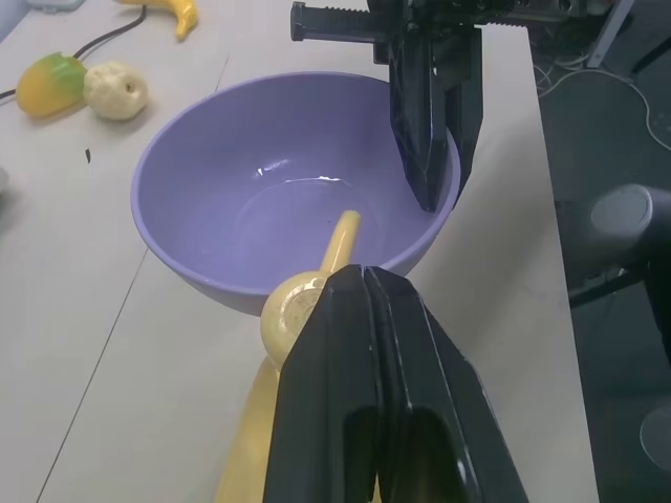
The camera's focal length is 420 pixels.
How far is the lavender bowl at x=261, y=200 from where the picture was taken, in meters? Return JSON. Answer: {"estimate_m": 0.222}
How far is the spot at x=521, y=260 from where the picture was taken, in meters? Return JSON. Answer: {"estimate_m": 0.338}
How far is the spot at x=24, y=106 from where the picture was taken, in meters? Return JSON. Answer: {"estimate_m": 0.472}
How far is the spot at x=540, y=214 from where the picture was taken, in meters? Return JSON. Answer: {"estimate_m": 0.359}
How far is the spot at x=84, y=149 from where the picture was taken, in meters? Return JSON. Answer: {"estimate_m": 0.461}
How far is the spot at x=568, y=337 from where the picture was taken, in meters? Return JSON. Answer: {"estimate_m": 0.301}
